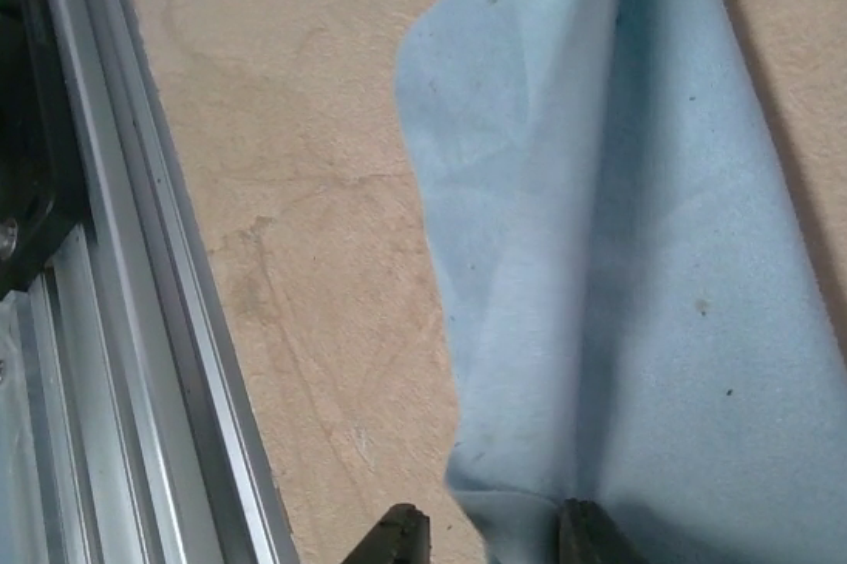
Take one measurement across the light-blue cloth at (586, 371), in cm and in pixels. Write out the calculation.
Actual span ≈ 6.1 cm
Edges: (461, 415), (817, 291)
Apparent span = √((817 - 461)² + (415 - 291)²) = 377 px
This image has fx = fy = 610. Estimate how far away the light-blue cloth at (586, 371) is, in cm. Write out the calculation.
Depth = focal length × actual span / apparent span = 610 × 6.1 / 377 = 9.9 cm
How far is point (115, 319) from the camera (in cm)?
19.0
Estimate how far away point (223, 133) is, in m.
0.170
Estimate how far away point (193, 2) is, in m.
0.189
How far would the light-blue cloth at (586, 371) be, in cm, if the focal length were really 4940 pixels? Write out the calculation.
Depth = focal length × actual span / apparent span = 4940 × 6.1 / 377 = 79.9 cm
